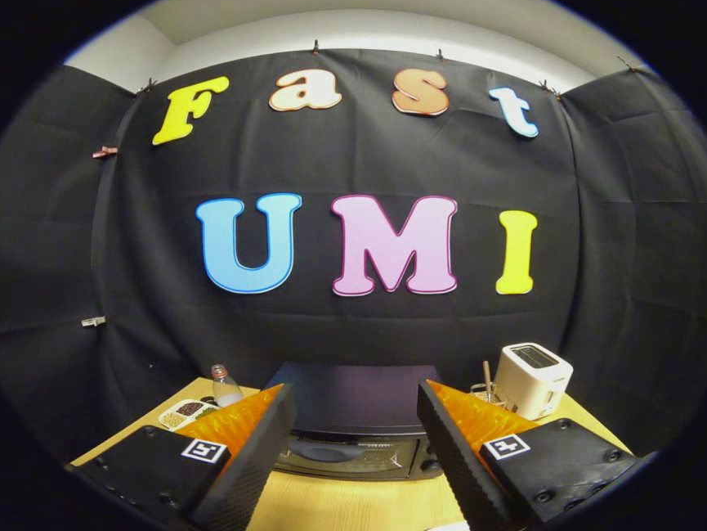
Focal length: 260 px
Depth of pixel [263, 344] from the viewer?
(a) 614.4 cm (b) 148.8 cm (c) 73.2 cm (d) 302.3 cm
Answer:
(c) 73.2 cm
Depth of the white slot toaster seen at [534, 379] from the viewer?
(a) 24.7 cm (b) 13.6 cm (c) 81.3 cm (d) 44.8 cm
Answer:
(d) 44.8 cm
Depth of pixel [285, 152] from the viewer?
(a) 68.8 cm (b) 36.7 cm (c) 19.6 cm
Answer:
(a) 68.8 cm
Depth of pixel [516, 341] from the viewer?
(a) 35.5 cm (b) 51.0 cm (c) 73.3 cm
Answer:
(c) 73.3 cm
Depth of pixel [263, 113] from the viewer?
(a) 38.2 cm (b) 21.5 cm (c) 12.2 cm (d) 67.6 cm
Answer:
(d) 67.6 cm
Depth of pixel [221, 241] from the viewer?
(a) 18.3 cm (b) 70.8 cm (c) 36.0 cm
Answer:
(b) 70.8 cm
